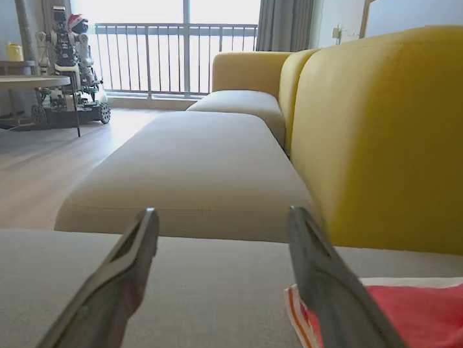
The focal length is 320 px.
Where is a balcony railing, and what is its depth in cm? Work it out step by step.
Position in the image: (143, 52)
Endpoints: (173, 94), (174, 24)
Apparent size = sqrt((174 - 173)^2 + (94 - 24)^2) = 70 px
Real size: about 78.4 cm
Depth = focal length * real size / apparent size = 320 * 78.4 / 70 = 358.4 cm
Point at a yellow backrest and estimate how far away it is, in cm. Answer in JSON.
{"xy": [428, 103], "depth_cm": 50.1}
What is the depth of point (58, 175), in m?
1.75
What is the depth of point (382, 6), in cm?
141.2
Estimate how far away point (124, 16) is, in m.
3.67
